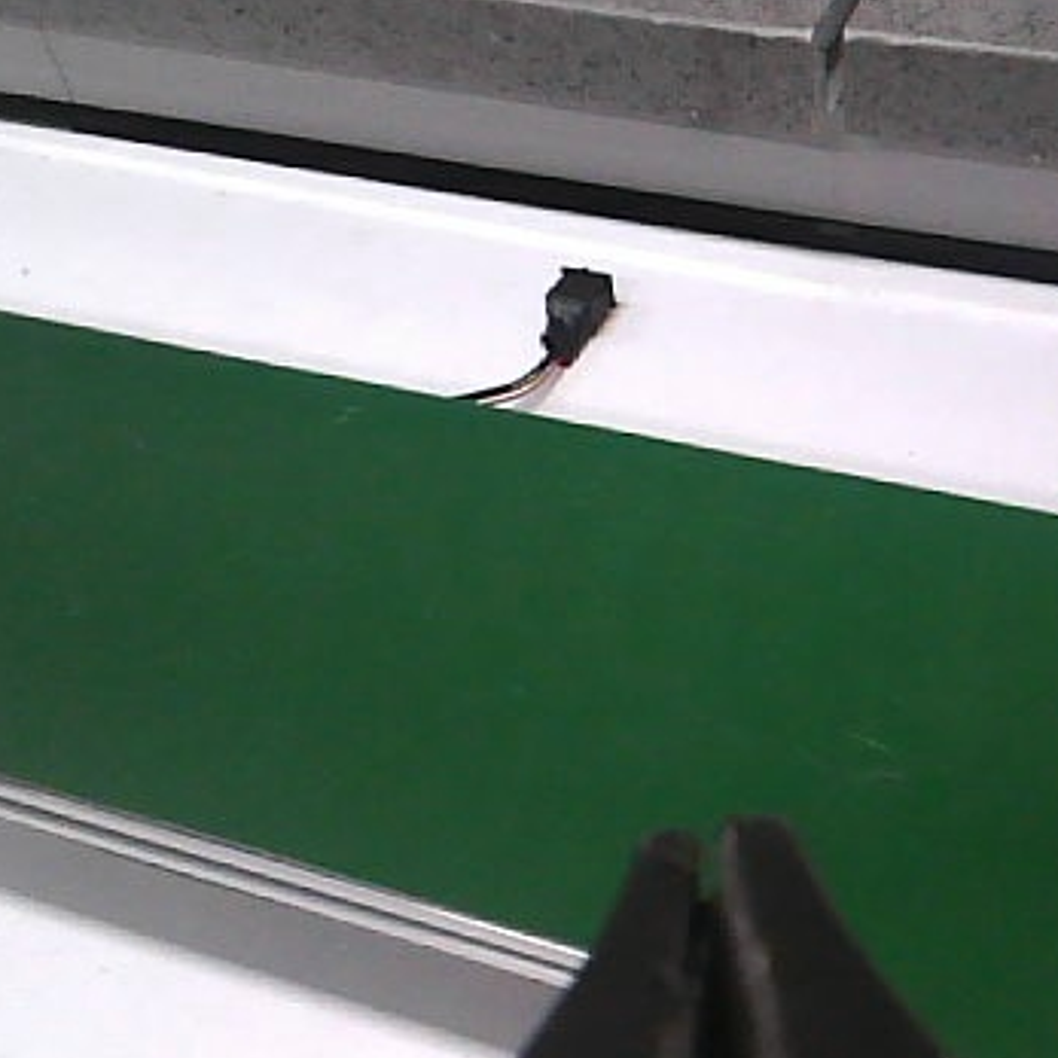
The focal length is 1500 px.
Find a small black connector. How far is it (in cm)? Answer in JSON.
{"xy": [580, 297], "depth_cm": 55.3}
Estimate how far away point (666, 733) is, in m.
0.352
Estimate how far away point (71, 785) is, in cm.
35.7
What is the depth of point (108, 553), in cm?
40.8
